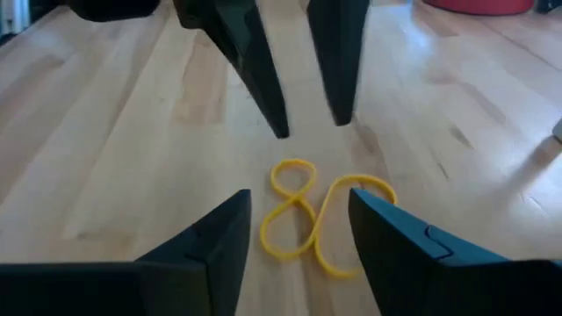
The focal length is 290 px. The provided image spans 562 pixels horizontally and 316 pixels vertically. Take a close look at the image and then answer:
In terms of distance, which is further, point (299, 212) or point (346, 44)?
point (299, 212)

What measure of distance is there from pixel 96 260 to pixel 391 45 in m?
0.327

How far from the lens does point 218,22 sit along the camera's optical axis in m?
0.111

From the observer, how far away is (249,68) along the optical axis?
11.3 centimetres

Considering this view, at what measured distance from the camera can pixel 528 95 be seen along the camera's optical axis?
239 millimetres

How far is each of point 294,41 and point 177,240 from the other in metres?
0.304

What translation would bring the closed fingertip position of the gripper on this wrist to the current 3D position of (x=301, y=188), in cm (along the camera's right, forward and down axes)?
(0.4, 6.7, 0.1)

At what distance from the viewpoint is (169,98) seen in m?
0.250

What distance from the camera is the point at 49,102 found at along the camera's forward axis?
0.821 feet

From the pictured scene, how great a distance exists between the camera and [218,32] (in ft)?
0.382

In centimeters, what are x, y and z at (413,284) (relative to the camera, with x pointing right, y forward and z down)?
(3.2, 6.7, 3.0)

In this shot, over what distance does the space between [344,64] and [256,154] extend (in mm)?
97

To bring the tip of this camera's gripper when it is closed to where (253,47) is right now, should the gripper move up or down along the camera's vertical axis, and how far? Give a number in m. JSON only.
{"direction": "up", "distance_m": 0.061}

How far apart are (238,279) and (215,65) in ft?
0.815

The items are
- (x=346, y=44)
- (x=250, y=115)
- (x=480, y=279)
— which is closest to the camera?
(x=480, y=279)

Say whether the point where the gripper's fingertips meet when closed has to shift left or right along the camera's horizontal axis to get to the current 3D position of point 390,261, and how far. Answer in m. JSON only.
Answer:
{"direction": "right", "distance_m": 0.020}

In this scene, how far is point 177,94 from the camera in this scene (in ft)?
0.835

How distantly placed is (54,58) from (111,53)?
61mm

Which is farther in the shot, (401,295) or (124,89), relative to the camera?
(124,89)

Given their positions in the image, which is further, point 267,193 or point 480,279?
point 267,193

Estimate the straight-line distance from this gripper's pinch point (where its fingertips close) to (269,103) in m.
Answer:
0.044

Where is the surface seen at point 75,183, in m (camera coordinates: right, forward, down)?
(-0.132, 0.184, 0.017)

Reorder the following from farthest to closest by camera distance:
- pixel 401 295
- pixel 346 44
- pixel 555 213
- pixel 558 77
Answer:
pixel 558 77, pixel 555 213, pixel 346 44, pixel 401 295

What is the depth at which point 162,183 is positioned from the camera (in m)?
0.182

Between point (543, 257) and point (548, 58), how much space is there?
246 millimetres

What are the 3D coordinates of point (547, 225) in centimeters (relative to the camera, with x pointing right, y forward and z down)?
(14.7, 15.5, 3.8)

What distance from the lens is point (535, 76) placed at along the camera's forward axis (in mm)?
260
